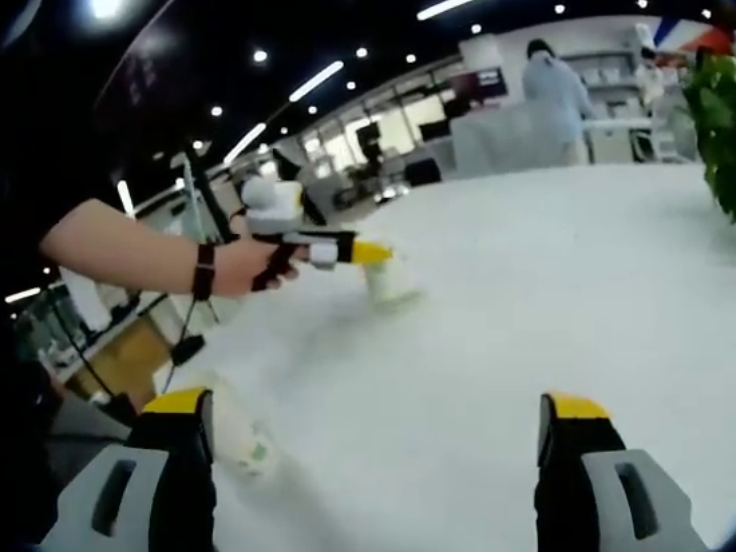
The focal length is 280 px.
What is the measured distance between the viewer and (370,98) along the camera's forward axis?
4.718 m

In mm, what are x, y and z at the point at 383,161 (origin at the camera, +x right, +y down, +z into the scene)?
(275, -2090, 4868)

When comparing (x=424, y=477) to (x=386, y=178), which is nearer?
(x=424, y=477)

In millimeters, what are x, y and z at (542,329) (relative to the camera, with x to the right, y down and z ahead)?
(184, 58, 257)

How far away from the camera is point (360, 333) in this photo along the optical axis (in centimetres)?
38.6

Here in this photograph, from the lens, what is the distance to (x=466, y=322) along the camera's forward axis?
322mm

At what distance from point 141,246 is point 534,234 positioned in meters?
0.590

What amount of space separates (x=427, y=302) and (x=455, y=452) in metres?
0.232

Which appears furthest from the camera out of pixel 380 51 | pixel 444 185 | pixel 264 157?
pixel 264 157

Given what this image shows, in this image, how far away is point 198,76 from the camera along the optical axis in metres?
2.430

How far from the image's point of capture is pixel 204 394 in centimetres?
9.3

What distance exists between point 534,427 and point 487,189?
796 mm

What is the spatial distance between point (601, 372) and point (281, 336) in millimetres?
455

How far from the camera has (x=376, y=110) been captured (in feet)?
15.826

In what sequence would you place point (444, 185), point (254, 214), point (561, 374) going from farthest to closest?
1. point (444, 185)
2. point (254, 214)
3. point (561, 374)

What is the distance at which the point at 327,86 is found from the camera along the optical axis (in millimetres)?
4431

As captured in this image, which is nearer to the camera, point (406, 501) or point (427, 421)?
point (406, 501)

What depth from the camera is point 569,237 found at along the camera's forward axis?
15.13 inches

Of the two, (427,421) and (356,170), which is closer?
(427,421)

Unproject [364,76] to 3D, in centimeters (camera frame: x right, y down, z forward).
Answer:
(-8.1, -375.4, 440.3)

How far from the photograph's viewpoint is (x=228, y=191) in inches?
191.50

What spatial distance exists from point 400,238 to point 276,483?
580 millimetres

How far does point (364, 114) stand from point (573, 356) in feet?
18.502
